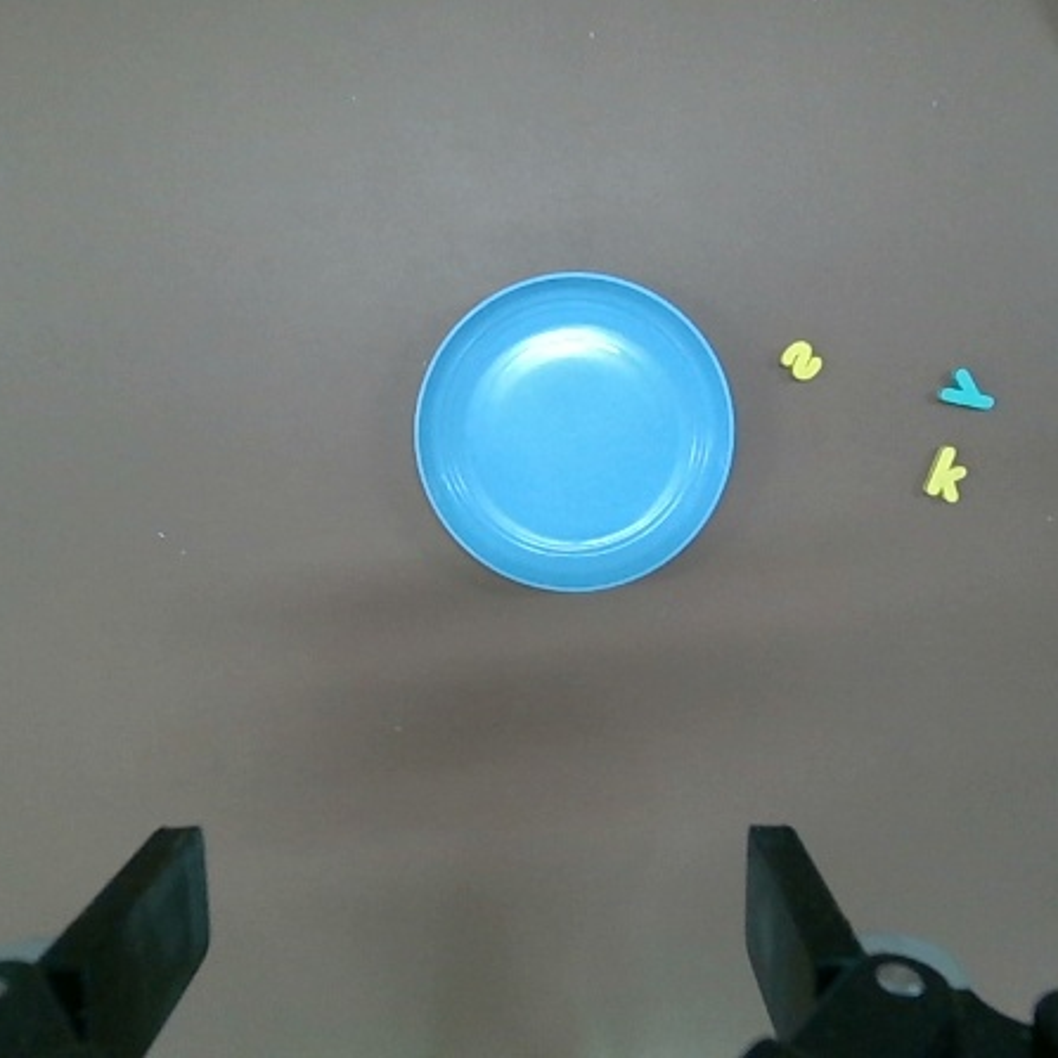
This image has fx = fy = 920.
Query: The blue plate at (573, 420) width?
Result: roughly 7.7 inches
